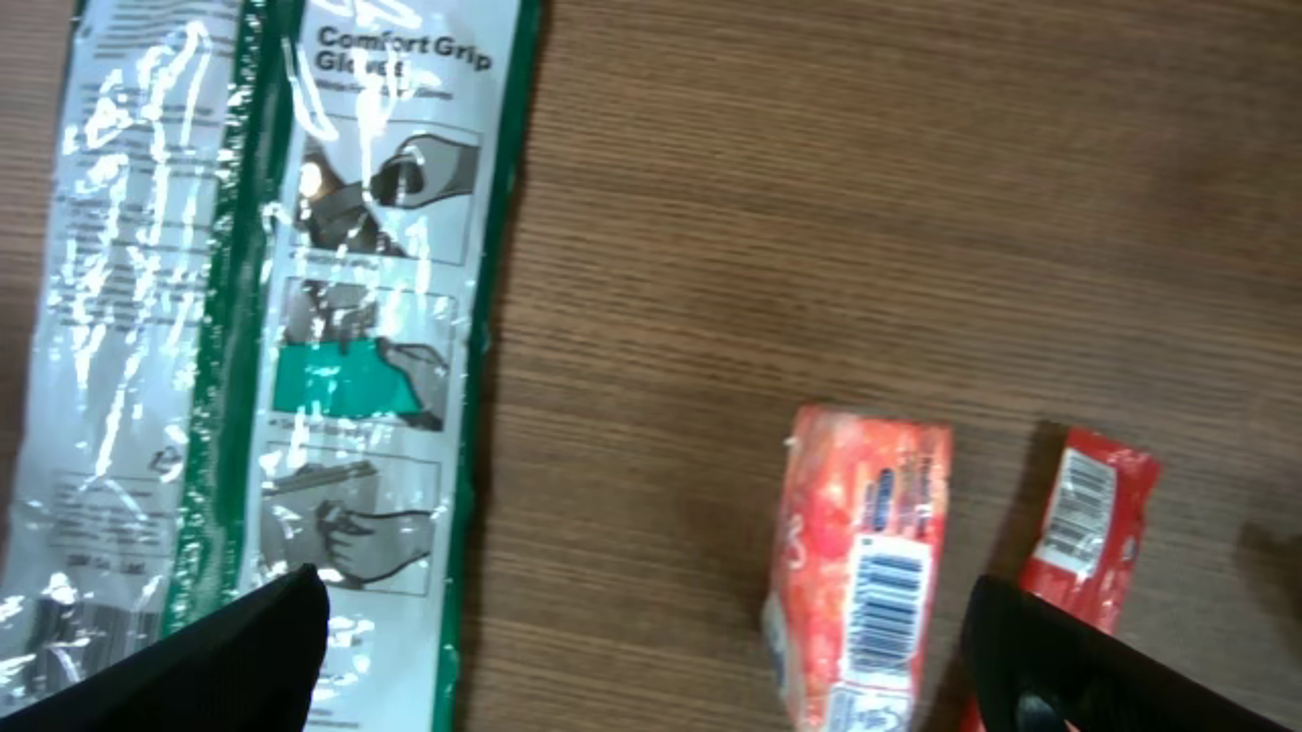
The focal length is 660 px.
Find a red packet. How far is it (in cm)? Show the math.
Position in the image: (1091, 531)
Edge pixels: (1046, 515), (1138, 546)
Size in the image = √((1138 − 1046)² + (546 − 515)²) = 97 px
Actual size ≈ 2.7 cm
Depth = focal length × actual size / size in the image = 660 × 2.7 / 97 = 18.4 cm
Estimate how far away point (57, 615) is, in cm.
18.6
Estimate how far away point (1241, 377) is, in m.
0.19
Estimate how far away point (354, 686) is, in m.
0.18
